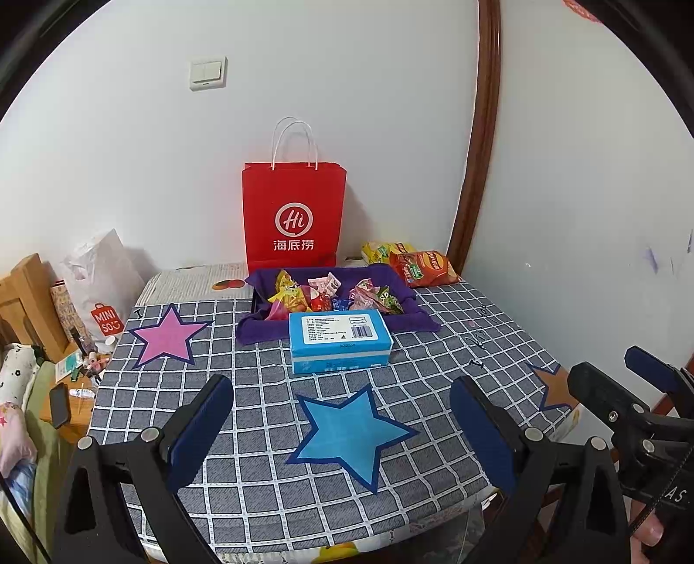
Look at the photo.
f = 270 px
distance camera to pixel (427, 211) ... 83cm
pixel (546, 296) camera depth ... 59cm
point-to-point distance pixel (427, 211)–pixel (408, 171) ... 16cm
